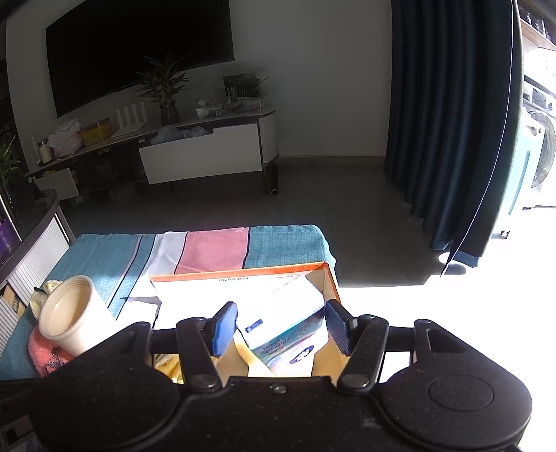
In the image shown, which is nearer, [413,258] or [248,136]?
[413,258]

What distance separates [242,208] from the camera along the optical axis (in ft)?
4.131

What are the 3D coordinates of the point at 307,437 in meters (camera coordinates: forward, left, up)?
(0.040, -0.005, -0.037)

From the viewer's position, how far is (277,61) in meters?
1.163

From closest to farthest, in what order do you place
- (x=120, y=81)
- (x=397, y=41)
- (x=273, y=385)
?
(x=273, y=385) < (x=397, y=41) < (x=120, y=81)

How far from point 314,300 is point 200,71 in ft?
4.968

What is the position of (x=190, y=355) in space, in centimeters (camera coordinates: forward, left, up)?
(6.7, 2.6, -3.2)

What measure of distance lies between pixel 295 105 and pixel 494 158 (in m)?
1.113

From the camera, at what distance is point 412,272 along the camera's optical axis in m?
0.840

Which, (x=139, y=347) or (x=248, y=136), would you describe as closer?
(x=139, y=347)

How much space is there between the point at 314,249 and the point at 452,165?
0.717m

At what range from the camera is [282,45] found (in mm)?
1102

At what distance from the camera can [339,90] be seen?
125.8 cm

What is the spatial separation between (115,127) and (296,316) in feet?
5.864

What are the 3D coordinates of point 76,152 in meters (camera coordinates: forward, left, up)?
(1.152, 1.240, 0.557)

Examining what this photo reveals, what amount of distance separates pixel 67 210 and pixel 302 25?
1981mm

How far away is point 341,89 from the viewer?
1.255 meters

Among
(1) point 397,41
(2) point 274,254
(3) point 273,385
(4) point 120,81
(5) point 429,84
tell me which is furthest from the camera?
(4) point 120,81

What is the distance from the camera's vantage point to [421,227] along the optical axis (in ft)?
3.279

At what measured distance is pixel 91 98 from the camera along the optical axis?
1.146 metres

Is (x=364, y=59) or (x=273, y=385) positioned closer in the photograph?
(x=273, y=385)

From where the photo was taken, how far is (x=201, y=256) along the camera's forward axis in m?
0.398

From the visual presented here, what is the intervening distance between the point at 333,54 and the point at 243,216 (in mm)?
1025
